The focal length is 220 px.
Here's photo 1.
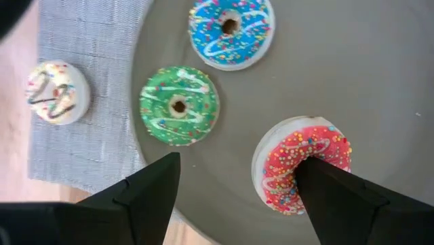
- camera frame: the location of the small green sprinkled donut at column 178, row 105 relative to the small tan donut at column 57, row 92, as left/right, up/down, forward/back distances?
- right by 9.3 centimetres, down by 1.2 centimetres, back by 2.4 centimetres
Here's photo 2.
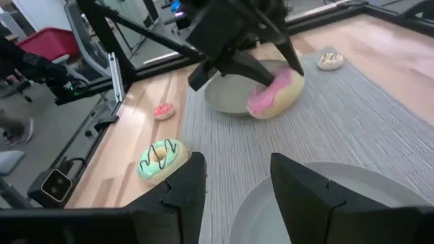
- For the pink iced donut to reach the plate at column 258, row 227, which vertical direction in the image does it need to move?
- down
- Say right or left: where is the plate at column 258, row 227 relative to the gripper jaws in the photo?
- right
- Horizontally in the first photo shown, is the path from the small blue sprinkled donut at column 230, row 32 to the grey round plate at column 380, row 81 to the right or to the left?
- right
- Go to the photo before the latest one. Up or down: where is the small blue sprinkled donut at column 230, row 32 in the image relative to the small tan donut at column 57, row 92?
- up
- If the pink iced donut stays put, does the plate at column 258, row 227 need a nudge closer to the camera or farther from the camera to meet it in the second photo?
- farther
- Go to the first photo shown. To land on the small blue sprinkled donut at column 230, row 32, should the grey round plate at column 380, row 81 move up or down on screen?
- up
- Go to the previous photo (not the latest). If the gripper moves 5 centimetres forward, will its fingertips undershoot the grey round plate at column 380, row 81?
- no
